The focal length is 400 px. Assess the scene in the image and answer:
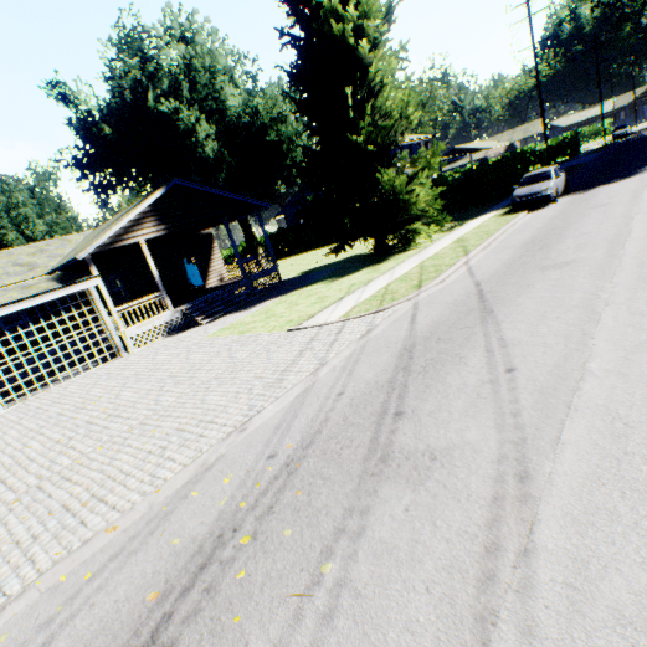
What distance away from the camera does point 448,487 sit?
13.3 feet

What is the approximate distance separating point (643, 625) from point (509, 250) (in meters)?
12.6

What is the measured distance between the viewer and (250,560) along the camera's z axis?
384 cm

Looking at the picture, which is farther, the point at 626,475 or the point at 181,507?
the point at 181,507

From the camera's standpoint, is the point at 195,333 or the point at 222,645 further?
the point at 195,333

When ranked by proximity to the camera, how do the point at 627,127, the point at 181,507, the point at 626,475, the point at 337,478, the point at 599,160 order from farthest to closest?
1. the point at 627,127
2. the point at 599,160
3. the point at 181,507
4. the point at 337,478
5. the point at 626,475

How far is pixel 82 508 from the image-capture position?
5.71 metres

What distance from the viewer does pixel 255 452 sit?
230 inches

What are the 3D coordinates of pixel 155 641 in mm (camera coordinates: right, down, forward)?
(-1462, 2774, 3270)

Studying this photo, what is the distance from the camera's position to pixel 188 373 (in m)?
11.4

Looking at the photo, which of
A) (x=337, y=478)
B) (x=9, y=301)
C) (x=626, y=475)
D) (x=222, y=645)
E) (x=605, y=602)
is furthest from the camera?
(x=9, y=301)

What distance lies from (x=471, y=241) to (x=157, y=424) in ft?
45.9

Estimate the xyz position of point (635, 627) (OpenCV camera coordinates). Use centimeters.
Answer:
(194, 190, 244)

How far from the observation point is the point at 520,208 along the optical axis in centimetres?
2041

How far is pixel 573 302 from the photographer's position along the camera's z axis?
766 centimetres

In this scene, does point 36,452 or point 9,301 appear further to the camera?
point 9,301

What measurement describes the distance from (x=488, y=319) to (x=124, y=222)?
15363 millimetres

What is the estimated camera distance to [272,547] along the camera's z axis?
155 inches

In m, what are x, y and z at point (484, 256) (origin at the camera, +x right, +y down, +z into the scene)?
(5.48, -2.24, 13.89)

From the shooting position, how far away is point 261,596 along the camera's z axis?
3.41 meters

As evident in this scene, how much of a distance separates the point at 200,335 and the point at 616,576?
1535 cm

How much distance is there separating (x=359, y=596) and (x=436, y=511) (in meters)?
1.10

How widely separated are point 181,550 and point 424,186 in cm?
1855
